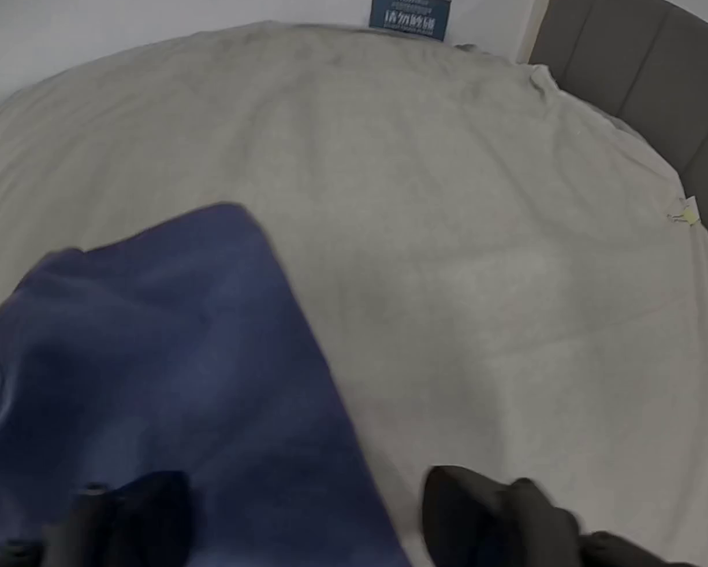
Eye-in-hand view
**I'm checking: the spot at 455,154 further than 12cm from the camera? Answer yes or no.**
yes

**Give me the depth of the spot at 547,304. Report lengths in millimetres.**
165mm

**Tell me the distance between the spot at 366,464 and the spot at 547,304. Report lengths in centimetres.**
13.0cm

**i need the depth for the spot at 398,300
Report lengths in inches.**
6.0in

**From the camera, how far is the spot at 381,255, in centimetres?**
16.7cm

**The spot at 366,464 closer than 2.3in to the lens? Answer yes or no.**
no

